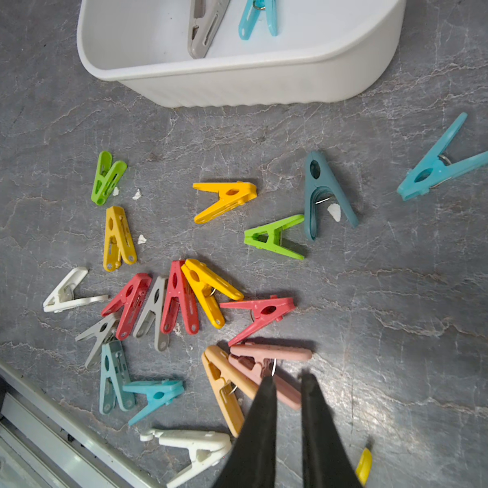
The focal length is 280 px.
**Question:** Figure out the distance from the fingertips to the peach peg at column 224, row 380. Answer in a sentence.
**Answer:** The gap between the jaw tips and the peach peg at column 224, row 380 is about 11 centimetres.

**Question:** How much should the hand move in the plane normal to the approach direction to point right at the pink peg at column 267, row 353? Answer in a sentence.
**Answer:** The in-plane displacement from the gripper axis to the pink peg at column 267, row 353 amounts to 1 centimetre to the left and 6 centimetres down.

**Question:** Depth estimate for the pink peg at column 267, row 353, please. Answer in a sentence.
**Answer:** Seen from the camera, the pink peg at column 267, row 353 lies at a depth of 18 centimetres.

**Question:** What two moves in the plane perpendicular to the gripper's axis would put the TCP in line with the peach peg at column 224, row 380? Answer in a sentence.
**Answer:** Aligning the claw with the peach peg at column 224, row 380 in gripper coordinates takes 4 centimetres to the left and 8 centimetres down.

